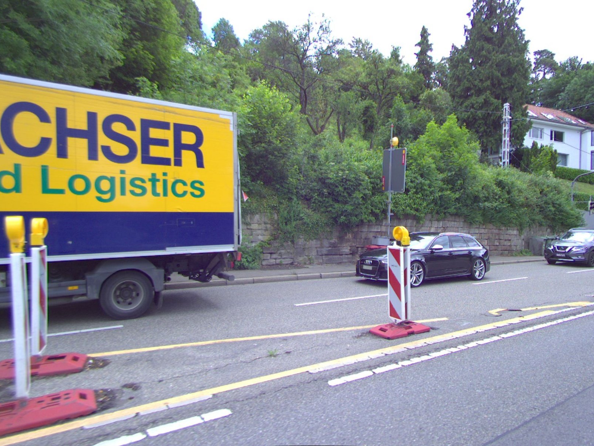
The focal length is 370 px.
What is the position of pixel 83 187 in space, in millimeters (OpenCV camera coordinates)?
(-3171, -507, 5642)

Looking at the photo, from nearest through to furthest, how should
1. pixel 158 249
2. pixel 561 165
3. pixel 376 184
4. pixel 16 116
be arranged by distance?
pixel 16 116, pixel 158 249, pixel 376 184, pixel 561 165

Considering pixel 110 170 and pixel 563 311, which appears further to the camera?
pixel 563 311

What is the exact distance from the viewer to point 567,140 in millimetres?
49223

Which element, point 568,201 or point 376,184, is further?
point 568,201

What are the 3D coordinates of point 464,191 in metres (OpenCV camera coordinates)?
(8.19, -1.48, 17.42)

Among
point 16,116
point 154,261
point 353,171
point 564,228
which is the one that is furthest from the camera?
point 564,228

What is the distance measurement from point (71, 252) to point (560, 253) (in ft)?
62.1

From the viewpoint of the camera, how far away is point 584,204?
24.6 metres

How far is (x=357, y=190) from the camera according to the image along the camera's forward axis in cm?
1322

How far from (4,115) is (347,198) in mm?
10361

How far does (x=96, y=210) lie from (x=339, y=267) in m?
7.78

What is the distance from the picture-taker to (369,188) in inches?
577

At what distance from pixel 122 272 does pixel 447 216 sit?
14.9 metres

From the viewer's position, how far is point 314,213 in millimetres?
13482

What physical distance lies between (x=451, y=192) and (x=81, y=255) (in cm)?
1509

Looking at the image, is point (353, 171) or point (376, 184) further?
point (376, 184)

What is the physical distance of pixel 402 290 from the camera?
5255mm

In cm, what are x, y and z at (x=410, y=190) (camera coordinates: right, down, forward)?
(498, -137, 1571)

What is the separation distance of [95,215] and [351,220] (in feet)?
32.3

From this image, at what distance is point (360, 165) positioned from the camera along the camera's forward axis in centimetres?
1400

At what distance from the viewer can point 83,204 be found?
5.64m

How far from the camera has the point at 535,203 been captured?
2202cm
